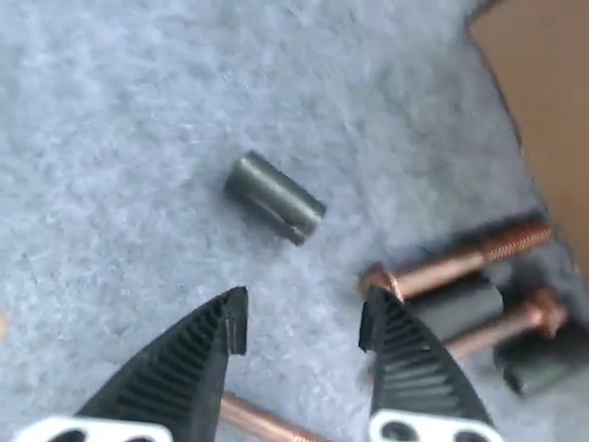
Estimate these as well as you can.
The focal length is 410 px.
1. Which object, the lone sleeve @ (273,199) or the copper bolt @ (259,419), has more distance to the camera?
copper bolt
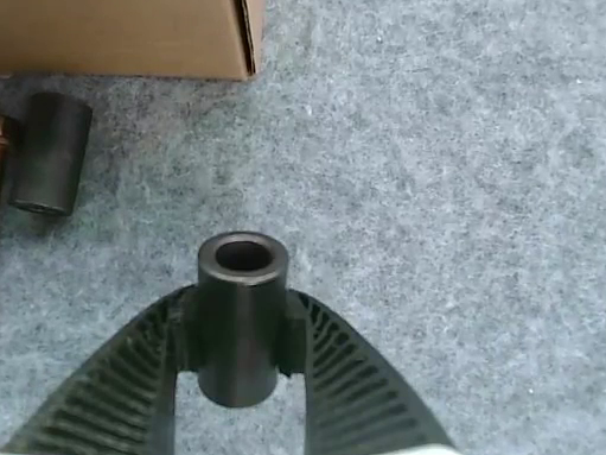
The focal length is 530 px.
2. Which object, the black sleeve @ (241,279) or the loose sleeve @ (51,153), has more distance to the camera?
loose sleeve
